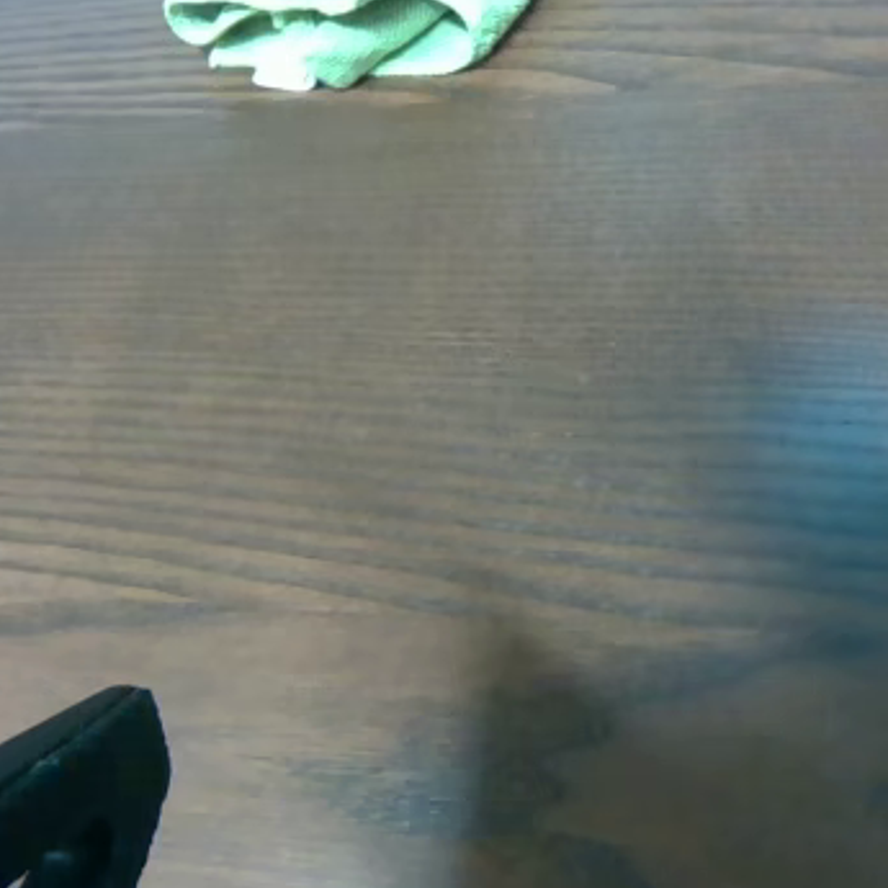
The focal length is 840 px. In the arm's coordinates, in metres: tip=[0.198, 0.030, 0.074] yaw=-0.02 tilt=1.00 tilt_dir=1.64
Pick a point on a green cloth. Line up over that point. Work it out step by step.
Green cloth: pixel (330, 29)
Going straight down, the gripper lands at: (590, 822)
Offset right in the image ≈ -0.081 m
Offset up in the image ≈ 0.244 m
Image right, in the arm's axes = (cos(yaw), sin(yaw)) = (cos(-0.02), sin(-0.02)) = (1.000, -0.020)
Image up, in the arm's axes = (-sin(yaw), cos(yaw)) = (0.020, 1.000)
Move = offset right × image right + offset up × image up = -0.081 × (1.000, -0.020) + 0.244 × (0.020, 1.000) = (-0.076, 0.246) m
Target = tip + move = (0.198, 0.030) + (-0.076, 0.246) = (0.122, 0.276) m
Length of the move = √((-0.076)² + 0.246²) = 0.257 m
Lined up before moving (within 0.02 m)? 0.257 ≥ 0.02, so no
